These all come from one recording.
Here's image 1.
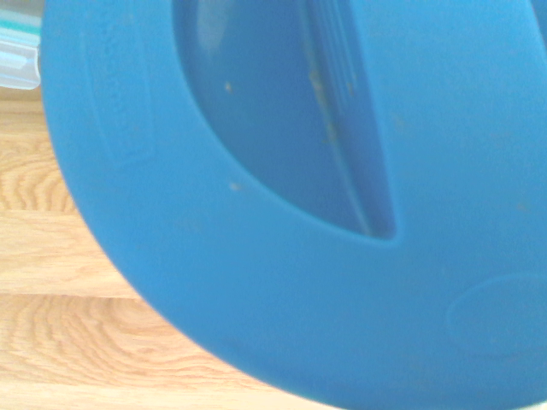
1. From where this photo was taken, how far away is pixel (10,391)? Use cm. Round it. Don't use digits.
thirty centimetres
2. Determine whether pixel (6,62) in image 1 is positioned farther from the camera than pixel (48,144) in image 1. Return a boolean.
false
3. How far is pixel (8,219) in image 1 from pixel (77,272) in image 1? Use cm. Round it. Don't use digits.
five centimetres
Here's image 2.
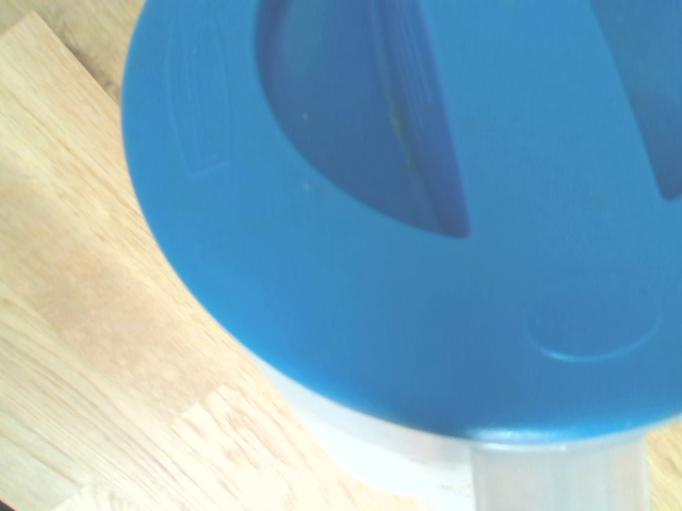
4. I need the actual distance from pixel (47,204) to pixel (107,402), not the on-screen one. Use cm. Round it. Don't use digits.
twelve centimetres
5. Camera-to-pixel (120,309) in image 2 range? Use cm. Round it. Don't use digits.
thirty-five centimetres
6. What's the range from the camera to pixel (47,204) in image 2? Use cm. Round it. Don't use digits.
thirty-two centimetres
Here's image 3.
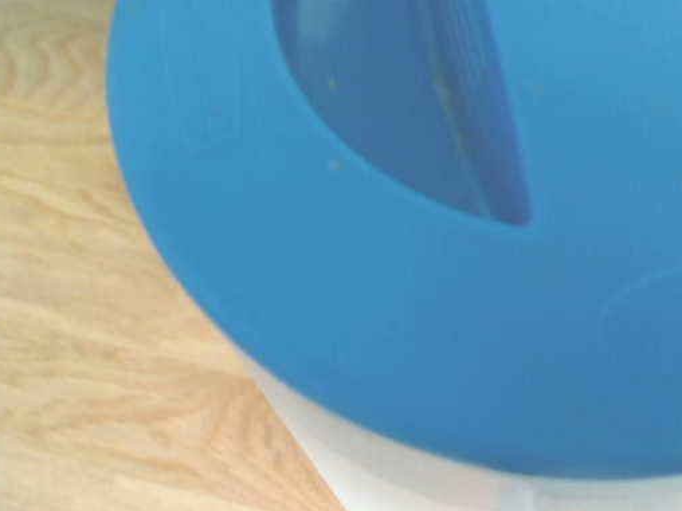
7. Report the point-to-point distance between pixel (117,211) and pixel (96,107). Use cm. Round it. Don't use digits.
five centimetres
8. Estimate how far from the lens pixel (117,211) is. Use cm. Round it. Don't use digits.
thirty-eight centimetres
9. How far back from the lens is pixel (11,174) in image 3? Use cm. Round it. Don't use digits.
thirty-eight centimetres
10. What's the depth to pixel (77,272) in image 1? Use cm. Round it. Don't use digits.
thirty-two centimetres
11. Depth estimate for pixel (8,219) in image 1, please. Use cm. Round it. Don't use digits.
thirty-two centimetres
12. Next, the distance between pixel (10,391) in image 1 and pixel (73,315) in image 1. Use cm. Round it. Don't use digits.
five centimetres
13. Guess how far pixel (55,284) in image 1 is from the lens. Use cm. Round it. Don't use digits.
thirty-two centimetres
